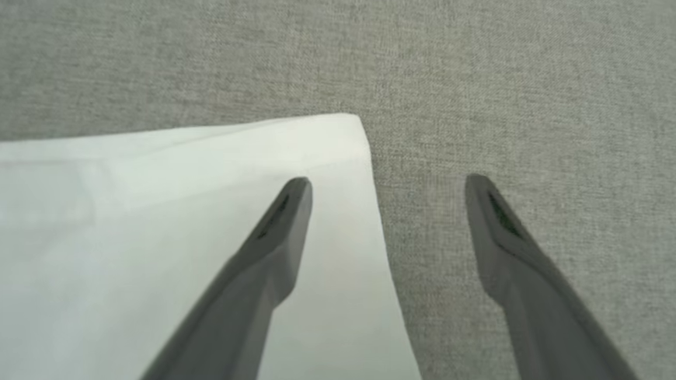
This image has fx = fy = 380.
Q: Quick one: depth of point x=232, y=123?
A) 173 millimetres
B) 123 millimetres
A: B
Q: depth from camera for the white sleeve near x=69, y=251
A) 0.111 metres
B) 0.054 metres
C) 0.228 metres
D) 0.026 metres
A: A
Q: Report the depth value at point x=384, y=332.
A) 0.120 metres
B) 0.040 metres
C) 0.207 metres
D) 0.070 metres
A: A
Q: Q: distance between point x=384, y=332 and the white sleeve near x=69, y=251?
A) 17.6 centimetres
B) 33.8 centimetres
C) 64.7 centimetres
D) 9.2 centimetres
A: D
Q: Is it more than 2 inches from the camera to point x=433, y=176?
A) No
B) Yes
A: B
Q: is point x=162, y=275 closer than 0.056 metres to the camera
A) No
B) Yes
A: A
